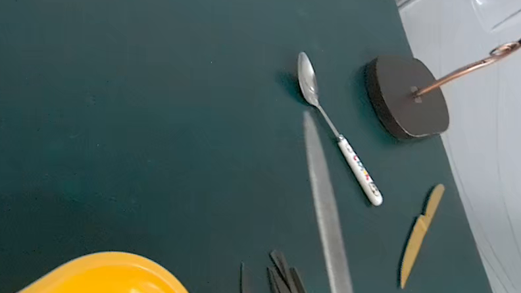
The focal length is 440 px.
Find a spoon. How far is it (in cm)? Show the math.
Position in the image: (306, 78)
Edge pixels: (298, 63), (374, 205)
Apparent size = √((374 − 298)² + (205 − 63)²) = 161 px
Real size ≈ 16.8 cm
Distance from the camera = focal length × real size ÷ apparent size = 440 × 16.8 ÷ 161 = 45.9 cm
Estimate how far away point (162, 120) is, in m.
0.333
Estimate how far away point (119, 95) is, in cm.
31.4
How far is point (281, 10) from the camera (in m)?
0.502
